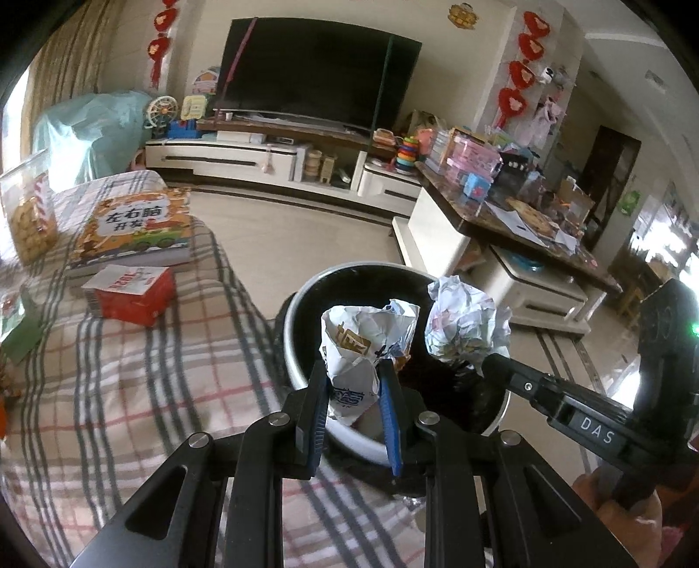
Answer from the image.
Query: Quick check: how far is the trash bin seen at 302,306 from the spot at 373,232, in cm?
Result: 129.4 centimeters.
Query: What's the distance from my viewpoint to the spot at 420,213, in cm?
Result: 117.4 centimeters.
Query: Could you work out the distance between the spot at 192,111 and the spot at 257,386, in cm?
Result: 189.9 centimeters.
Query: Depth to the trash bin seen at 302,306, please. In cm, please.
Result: 20.6 centimeters.
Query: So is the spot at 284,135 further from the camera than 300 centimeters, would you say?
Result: No.
